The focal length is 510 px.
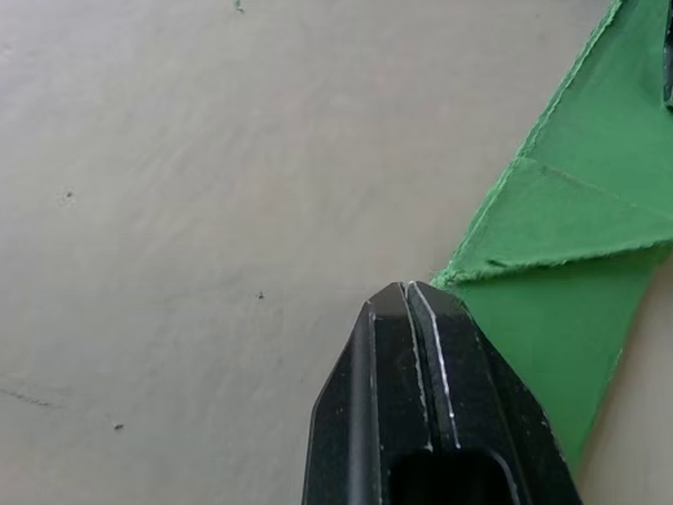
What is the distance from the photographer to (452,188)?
4.37 inches

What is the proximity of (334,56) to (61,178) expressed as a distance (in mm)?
68

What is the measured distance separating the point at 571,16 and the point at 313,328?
11.0 cm

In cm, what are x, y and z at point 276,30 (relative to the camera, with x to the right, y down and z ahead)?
(-1.5, -5.6, 13.1)

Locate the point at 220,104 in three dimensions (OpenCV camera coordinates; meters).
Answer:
(-0.027, -0.035, 0.122)

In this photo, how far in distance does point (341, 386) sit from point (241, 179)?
0.058m

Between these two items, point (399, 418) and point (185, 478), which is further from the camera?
point (185, 478)

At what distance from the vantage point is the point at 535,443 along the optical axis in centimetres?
5.9

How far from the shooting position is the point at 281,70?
0.126m

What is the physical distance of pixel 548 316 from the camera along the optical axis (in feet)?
0.338

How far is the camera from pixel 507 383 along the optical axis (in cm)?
6.8

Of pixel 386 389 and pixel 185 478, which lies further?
pixel 185 478

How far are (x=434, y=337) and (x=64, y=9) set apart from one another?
12.5cm

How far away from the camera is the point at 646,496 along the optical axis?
0.090 meters

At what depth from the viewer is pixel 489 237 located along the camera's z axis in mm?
108

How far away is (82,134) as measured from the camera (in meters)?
0.117

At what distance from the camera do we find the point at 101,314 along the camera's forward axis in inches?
3.87

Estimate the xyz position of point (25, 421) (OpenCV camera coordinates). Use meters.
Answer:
(-0.054, 0.029, 0.090)

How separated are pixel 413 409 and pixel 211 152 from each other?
0.256 feet

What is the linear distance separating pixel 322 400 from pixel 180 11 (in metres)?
0.109

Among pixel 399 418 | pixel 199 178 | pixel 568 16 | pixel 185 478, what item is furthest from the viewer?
pixel 568 16

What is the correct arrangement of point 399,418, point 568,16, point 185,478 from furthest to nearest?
point 568,16, point 185,478, point 399,418

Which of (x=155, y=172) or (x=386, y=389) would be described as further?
(x=155, y=172)
